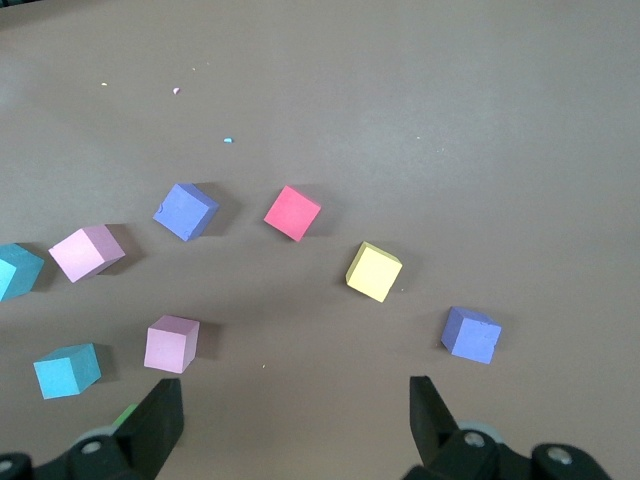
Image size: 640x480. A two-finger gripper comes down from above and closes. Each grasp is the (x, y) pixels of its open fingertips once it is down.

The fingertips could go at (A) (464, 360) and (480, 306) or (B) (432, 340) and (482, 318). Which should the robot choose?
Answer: A

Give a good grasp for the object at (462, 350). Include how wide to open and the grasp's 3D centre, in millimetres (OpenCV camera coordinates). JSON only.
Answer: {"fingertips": [[446, 351], [494, 317]], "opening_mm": 90, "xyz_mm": [227, 143, 592]}

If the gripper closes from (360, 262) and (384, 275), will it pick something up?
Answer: No

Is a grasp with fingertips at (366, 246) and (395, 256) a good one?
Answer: No

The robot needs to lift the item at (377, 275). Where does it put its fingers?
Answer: [[346, 257], [398, 280]]

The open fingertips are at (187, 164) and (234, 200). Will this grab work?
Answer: No

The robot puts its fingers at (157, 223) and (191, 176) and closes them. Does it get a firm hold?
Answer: Yes

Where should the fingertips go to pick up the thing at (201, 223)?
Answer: [[170, 232], [205, 187]]

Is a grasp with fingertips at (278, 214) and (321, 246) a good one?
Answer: No

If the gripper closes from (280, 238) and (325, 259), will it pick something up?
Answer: No

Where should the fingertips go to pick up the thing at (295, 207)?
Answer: [[271, 197], [316, 227]]

